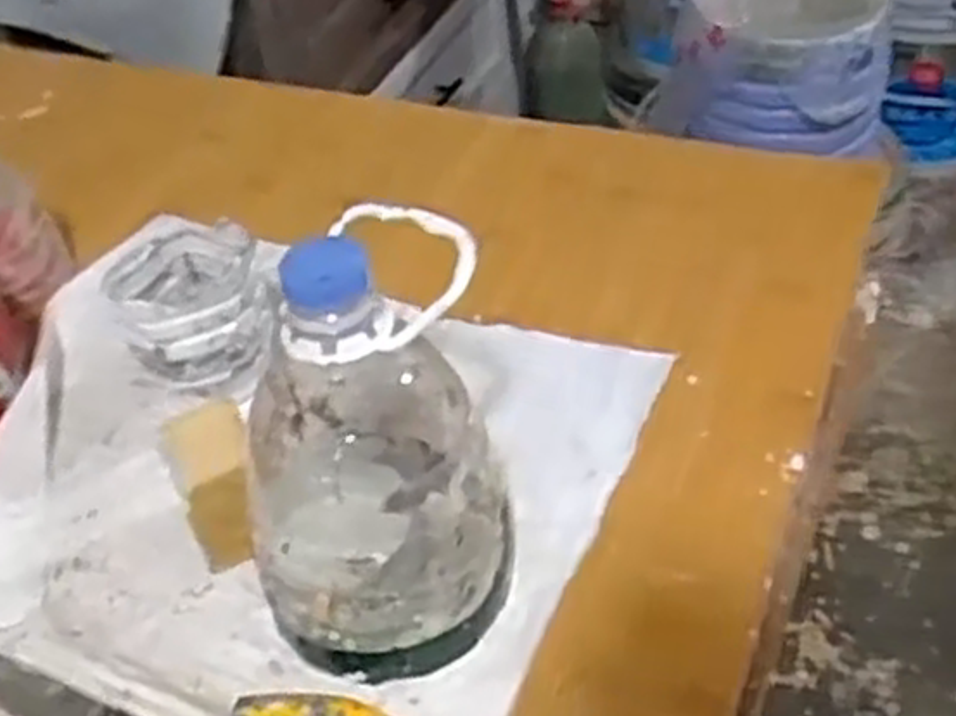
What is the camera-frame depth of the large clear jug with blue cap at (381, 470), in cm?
47.3
